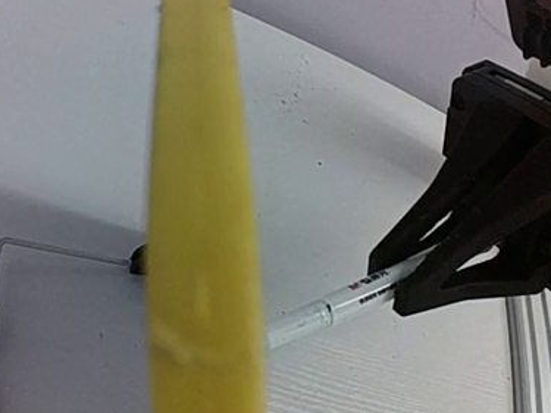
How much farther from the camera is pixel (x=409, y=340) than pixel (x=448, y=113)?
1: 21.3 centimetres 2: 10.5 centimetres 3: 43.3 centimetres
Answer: 1
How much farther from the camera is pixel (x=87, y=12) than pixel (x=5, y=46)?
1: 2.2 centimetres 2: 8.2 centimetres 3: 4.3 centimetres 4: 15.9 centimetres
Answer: 2
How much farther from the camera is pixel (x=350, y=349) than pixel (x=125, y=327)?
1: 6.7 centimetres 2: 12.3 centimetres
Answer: 1
